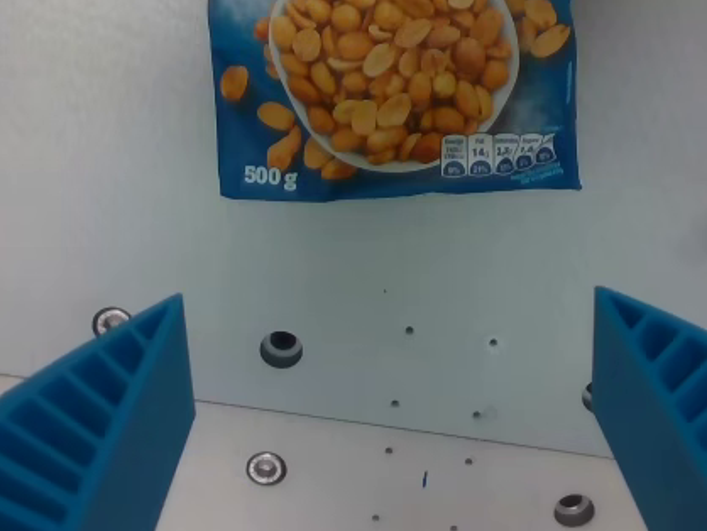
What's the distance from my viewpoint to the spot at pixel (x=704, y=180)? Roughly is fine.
The spot at pixel (x=704, y=180) is at a depth of 41 cm.
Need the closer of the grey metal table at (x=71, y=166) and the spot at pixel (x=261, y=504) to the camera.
Between the grey metal table at (x=71, y=166) and the spot at pixel (x=261, y=504), the one that comes first in depth is the grey metal table at (x=71, y=166).
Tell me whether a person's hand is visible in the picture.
No, there is no person's hand in view.
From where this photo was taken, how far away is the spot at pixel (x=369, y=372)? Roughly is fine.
The spot at pixel (x=369, y=372) appears at a camera distance of 44 cm.
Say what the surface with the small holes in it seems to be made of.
It seems to be made of metal.
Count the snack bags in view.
Just one.
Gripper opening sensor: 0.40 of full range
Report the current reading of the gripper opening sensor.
The gripper opening sensor reads 0.40 of full range.
